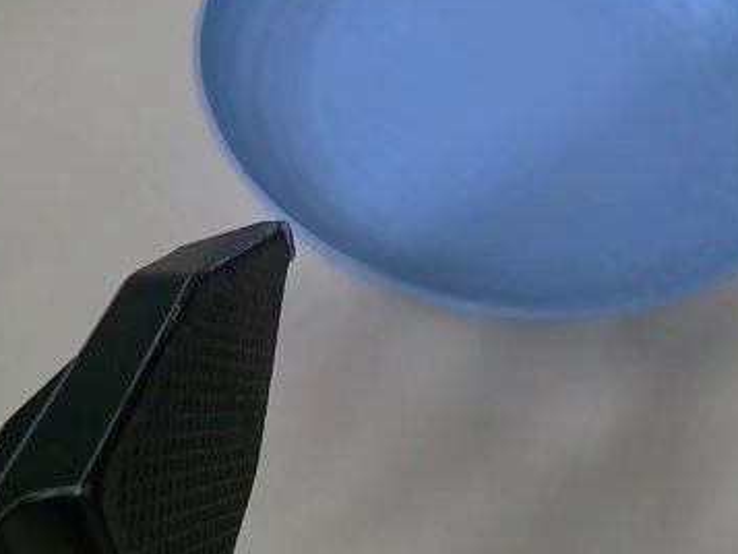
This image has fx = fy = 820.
Q1. Find the distance between the plate at (x=507, y=73) and the camera. I need it in centimetres. Digits only.
A1. 27.5

Q2. Find the distance between point (x=189, y=524) and the camera. I need it in centimetres. Digits only.
A2. 7.4

Q3. Find the distance between point (x=691, y=439) and the camera. I need it in centimetres. Digits only.
A3. 20.6

Q4. Find the distance between point (x=633, y=127) and the camera. I need it in centimetres. Digits only.
A4. 26.4

Q5. Find the distance between point (x=705, y=58) and the camera. I need it in centimetres. Digits only.
A5. 27.1

Q6. Find the distance between point (x=501, y=129) and the camera. I need it in centimetres. Digits only.
A6. 26.1

